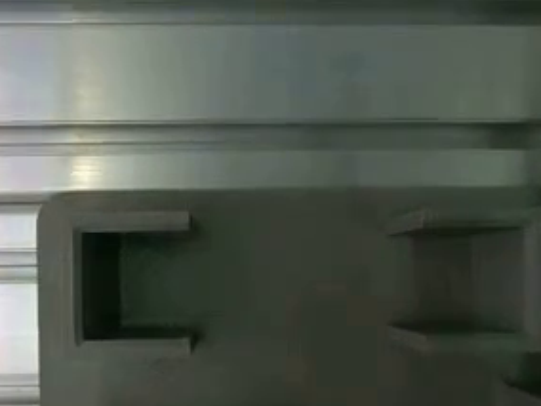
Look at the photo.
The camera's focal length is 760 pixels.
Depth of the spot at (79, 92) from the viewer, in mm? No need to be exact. about 237 mm
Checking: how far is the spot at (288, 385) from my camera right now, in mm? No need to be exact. about 230 mm
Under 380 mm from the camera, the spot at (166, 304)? yes
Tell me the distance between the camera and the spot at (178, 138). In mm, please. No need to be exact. about 240 mm
